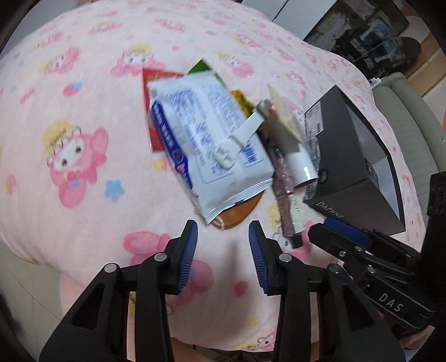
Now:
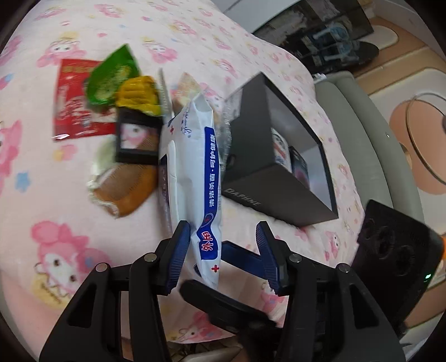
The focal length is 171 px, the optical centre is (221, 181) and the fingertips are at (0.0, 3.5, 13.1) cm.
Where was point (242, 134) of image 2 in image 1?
[330, 149]
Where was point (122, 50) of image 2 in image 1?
[202, 64]
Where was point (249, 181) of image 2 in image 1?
[340, 195]
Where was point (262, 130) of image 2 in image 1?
[350, 145]
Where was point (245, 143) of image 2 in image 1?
[334, 158]
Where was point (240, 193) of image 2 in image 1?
[329, 206]
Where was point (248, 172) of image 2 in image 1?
[341, 187]
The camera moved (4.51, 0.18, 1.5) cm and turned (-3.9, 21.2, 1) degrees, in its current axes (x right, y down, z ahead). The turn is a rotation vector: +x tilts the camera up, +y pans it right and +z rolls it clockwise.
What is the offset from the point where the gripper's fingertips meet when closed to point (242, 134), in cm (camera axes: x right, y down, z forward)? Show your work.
Match in image 1: (330, 149)
Lens distortion: too large to triangulate
Depth ≈ 24.9 cm
Right of the camera ≈ 3.1 cm
Down from the camera ≈ -7.1 cm
Offset = (right, down, depth) − fingertips = (3.1, -7.1, 24.9) − (0.0, 3.5, 13.1) = (3.1, -10.6, 11.8) cm
Would closing now pinch that exact spot? no
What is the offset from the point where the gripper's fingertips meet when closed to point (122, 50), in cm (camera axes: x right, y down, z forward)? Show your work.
Match in image 1: (202, 64)
Lens distortion: too large to triangulate
Depth ≈ 16.0 cm
Right of the camera ≈ -14.3 cm
Down from the camera ≈ -18.9 cm
Offset = (right, down, depth) − fingertips = (-14.3, -18.9, 16.0) − (0.0, 3.5, 13.1) = (-14.3, -22.4, 2.9) cm
Would closing now pinch that exact spot? no
